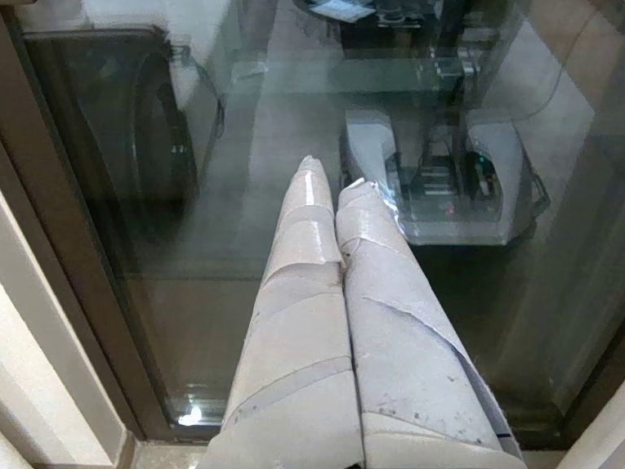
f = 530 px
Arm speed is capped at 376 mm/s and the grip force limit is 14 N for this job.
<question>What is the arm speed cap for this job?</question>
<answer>376 mm/s</answer>
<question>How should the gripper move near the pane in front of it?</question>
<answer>Approach it slowly and avoid knocking the fingertips against it, since glass can crack.</answer>
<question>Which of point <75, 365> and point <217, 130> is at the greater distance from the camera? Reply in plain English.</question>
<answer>Point <75, 365> is farther.</answer>
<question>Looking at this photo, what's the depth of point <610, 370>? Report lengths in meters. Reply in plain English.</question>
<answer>Its depth is about 0.934 metres.</answer>
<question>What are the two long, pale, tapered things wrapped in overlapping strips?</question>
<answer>The gripper's fingers</answer>
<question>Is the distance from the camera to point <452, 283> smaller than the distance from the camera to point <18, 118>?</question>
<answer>no</answer>
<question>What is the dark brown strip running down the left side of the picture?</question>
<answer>It is part of the frame around the glass.</answer>
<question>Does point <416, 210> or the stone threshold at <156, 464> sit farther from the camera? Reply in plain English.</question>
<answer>The stone threshold at <156, 464>, I'd say.</answer>
